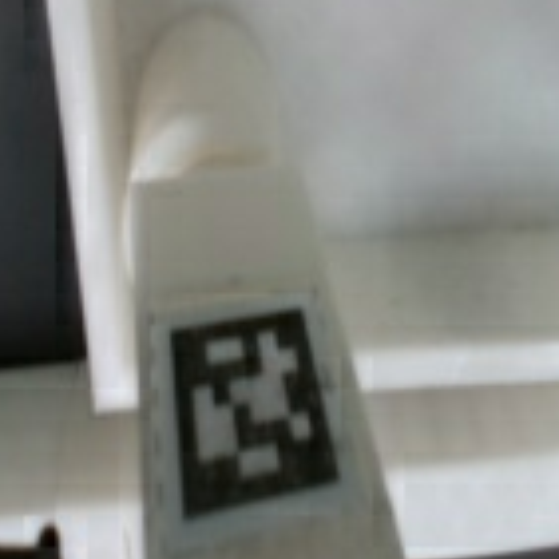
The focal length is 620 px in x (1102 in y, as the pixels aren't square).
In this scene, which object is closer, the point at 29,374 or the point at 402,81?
the point at 402,81

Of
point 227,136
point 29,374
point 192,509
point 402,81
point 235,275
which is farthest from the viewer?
point 29,374

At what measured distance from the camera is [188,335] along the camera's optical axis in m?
0.093

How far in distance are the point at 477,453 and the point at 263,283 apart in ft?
0.274

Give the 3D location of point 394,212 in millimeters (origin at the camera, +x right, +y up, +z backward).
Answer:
(29, 10, -160)

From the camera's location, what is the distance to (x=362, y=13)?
0.140 metres

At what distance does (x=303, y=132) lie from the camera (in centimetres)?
14.9

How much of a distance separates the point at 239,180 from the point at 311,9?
40mm

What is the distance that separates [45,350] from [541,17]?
134 millimetres

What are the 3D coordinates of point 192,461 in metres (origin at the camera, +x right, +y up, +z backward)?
(-0.011, -0.014, -0.083)

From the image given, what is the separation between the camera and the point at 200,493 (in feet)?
0.264

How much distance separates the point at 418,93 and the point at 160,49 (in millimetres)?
60

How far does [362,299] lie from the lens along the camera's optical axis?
150 millimetres

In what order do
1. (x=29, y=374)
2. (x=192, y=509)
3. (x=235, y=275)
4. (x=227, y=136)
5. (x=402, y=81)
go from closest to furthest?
(x=192, y=509), (x=235, y=275), (x=227, y=136), (x=402, y=81), (x=29, y=374)

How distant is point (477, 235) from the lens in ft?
0.538

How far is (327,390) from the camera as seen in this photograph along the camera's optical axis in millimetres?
90

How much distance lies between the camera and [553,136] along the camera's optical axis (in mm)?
156

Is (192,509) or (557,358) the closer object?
(192,509)

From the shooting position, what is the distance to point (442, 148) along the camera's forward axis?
15.4cm

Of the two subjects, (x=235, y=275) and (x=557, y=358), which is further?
(x=557, y=358)

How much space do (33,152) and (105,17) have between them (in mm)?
40

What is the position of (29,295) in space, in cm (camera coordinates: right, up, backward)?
(-6.5, -0.2, -16.4)

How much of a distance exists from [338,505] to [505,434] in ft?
0.312
